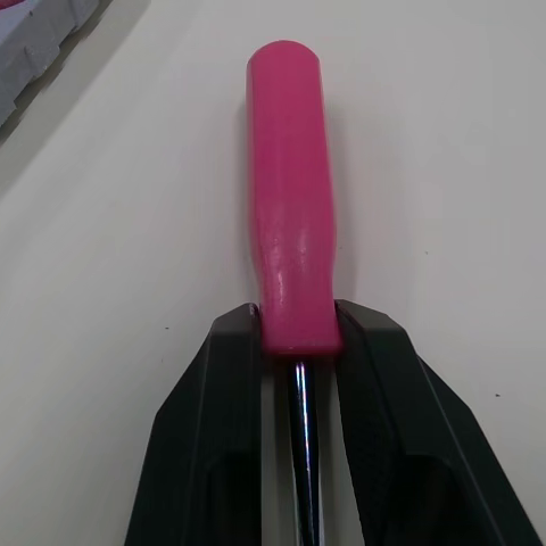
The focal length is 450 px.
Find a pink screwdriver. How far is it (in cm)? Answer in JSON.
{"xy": [289, 193], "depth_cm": 9.6}
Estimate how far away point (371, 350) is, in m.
0.074
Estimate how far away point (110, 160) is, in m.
0.120
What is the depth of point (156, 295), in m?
0.102
